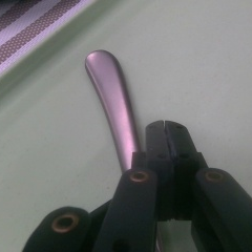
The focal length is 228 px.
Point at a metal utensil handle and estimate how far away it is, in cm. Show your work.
Location: (110, 99)
Opposite edges: (105, 112), (129, 104)
Span in pixels = √((129 − 105)² + (112 − 104)²) = 25 px
Physical span ≈ 1.4 cm
Distance = focal length × physical span ÷ span in pixels = 228 × 1.4 ÷ 25 = 12.8 cm
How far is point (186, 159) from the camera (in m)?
0.07
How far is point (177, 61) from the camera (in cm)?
13.0
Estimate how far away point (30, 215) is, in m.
0.10
